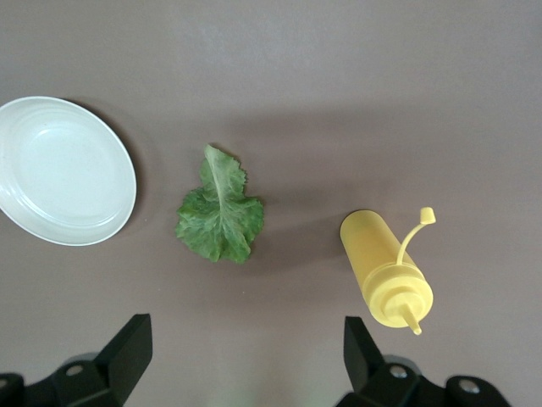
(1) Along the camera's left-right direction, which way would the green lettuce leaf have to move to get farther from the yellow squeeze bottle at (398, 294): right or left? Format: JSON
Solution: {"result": "left"}
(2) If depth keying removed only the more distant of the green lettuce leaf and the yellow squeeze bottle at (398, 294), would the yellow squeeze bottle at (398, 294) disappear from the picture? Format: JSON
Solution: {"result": "no"}
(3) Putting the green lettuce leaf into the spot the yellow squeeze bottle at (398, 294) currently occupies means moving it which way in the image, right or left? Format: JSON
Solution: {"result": "right"}
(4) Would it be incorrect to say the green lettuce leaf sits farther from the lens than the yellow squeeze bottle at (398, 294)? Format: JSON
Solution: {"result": "no"}
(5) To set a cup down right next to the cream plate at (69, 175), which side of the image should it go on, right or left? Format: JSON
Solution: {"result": "left"}
